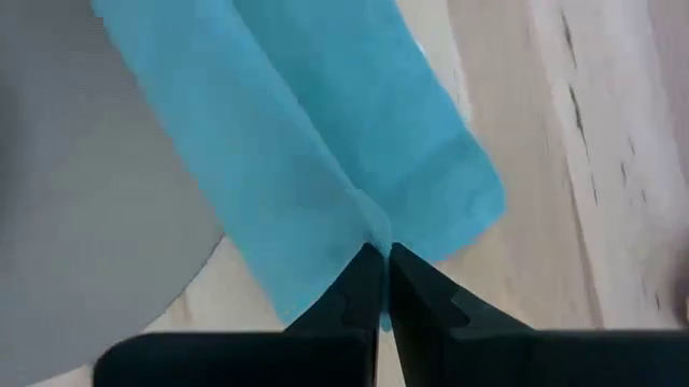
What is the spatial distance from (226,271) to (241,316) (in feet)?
0.086

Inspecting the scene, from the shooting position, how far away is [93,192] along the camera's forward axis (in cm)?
19.2

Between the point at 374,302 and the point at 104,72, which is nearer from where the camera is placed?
the point at 374,302

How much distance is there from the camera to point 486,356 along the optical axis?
44 millimetres

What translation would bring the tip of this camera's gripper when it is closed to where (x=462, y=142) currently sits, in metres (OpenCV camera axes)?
(0.051, -0.046, 0.075)

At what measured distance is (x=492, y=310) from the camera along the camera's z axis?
0.064 metres

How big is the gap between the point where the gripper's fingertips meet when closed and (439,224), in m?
0.085

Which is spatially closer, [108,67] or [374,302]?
[374,302]

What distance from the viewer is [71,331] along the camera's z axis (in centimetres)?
19.4

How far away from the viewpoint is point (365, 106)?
0.182 m

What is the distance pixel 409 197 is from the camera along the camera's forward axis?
183 mm

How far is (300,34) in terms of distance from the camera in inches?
7.11

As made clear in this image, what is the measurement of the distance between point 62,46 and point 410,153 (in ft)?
0.656

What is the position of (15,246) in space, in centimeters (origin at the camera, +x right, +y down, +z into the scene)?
(-18.4, 2.9, 19.3)

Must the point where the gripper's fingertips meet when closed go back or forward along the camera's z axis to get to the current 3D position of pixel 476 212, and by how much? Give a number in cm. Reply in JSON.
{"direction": "forward", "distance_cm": 7.7}

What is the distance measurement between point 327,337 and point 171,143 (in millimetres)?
185

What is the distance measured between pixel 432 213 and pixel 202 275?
0.425 ft

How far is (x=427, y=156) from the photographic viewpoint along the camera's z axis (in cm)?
18.2

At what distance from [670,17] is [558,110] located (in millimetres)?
76

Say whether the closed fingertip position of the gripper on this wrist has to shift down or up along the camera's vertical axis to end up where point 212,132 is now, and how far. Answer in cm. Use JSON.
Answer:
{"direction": "up", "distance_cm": 5.1}

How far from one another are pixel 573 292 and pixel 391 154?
124mm

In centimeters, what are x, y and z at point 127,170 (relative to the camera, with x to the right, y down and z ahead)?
(-12.0, -1.4, 19.1)

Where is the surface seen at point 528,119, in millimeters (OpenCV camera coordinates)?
(99, -41, 187)

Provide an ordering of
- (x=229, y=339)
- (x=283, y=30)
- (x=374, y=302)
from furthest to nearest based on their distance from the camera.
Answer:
(x=283, y=30) → (x=374, y=302) → (x=229, y=339)

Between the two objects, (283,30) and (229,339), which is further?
(283,30)

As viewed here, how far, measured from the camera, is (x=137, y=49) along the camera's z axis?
186 millimetres

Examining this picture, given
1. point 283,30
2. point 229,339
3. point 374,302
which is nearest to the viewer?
point 229,339
